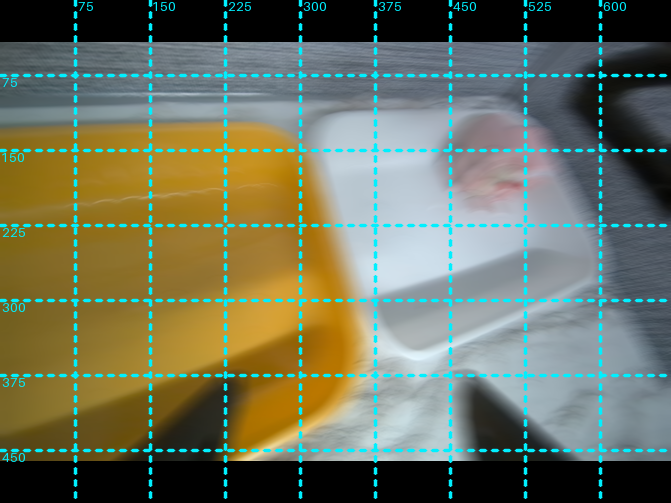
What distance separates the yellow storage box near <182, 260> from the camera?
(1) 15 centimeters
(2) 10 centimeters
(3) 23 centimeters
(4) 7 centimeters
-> (3) 23 centimeters
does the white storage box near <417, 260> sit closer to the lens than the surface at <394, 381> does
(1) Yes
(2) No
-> (2) No
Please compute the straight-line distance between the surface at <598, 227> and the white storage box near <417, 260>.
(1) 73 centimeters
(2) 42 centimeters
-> (2) 42 centimeters
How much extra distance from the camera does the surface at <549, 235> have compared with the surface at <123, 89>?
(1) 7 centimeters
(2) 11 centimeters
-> (1) 7 centimeters
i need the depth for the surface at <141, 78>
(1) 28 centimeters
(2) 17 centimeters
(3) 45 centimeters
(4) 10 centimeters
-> (1) 28 centimeters
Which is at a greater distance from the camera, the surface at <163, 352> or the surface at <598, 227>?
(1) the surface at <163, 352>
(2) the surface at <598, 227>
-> (2) the surface at <598, 227>
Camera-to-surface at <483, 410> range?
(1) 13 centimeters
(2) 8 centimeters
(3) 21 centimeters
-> (2) 8 centimeters
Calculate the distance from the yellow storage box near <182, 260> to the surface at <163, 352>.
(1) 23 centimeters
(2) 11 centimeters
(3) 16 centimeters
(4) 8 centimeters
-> (4) 8 centimeters
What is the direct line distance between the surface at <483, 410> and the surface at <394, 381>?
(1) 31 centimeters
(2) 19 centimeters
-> (2) 19 centimeters
